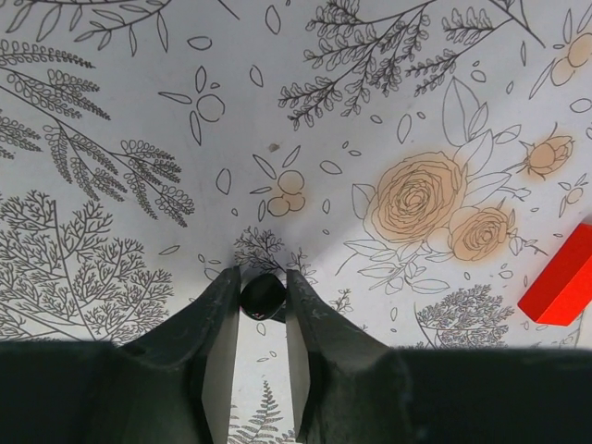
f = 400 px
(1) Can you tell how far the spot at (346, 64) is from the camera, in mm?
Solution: roughly 120mm
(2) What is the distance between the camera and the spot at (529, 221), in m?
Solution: roughly 0.178m
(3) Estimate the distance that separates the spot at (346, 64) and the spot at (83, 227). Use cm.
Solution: roughly 9.6cm
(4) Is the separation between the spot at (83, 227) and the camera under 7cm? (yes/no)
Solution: no
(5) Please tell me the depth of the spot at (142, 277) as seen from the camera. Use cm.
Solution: roughly 13.8cm
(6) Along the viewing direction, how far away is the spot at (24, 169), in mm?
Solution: roughly 108mm
